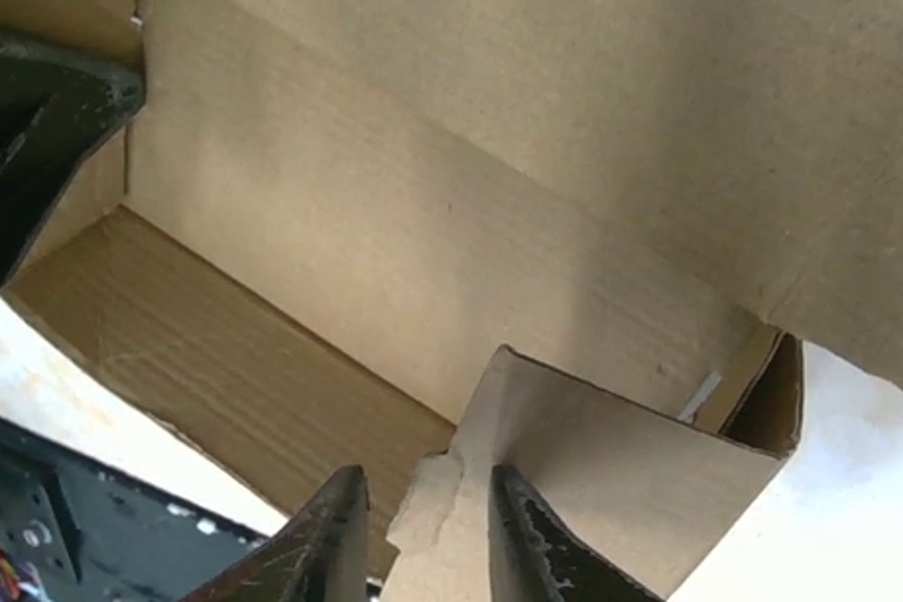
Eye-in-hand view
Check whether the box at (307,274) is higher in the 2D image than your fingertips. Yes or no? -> Yes.
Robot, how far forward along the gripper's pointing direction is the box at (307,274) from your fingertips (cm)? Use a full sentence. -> In the gripper's forward direction, the gap from the tips to the box at (307,274) measures 10 cm.
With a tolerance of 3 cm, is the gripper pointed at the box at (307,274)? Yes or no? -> no
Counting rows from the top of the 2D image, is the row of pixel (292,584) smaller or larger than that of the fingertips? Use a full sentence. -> The row number is larger for pixel (292,584).
